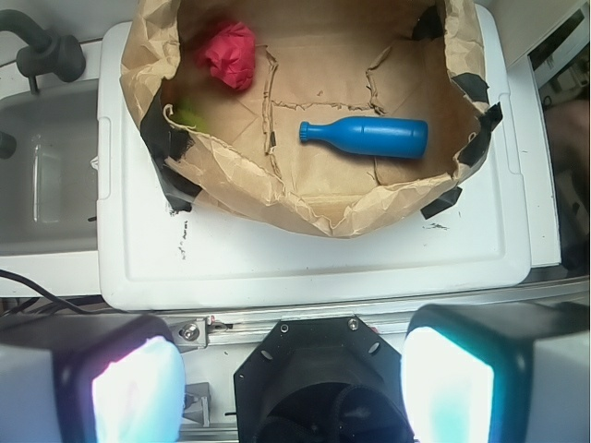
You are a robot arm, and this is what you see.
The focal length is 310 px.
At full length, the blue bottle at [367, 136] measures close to 111 millimetres.
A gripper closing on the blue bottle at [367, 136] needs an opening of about 34 millimetres.
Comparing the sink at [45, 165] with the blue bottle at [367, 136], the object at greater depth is the sink.
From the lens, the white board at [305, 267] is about 281 millimetres away.
